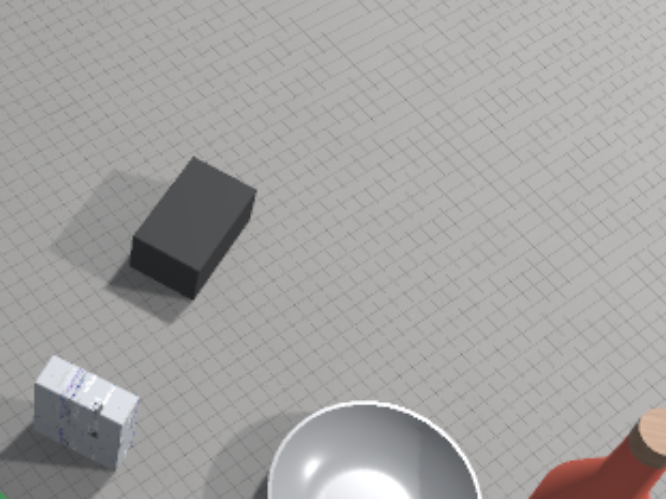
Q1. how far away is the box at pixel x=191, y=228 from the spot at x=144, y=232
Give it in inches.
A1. approximately 1.5 inches

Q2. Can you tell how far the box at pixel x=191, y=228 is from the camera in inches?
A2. approximately 44.5 inches

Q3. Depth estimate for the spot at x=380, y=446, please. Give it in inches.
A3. approximately 42.9 inches

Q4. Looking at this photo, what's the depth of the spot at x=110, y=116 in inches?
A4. approximately 48.6 inches

